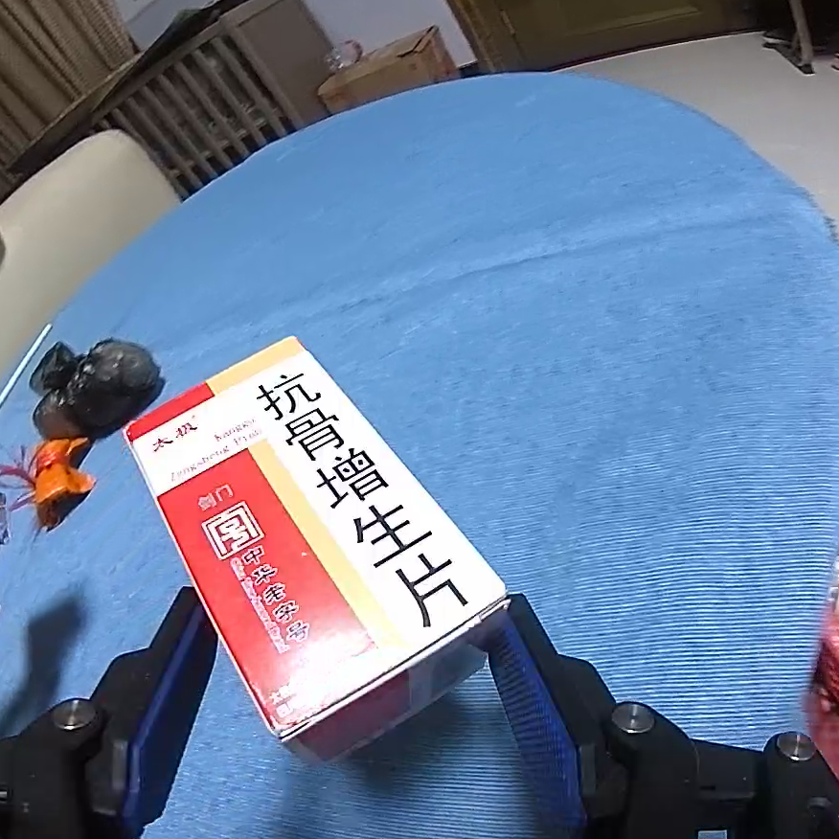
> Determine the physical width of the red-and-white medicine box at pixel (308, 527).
Approximately 4.6 centimeters.
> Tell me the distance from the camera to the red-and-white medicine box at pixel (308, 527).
Approximately 10.8 centimeters.
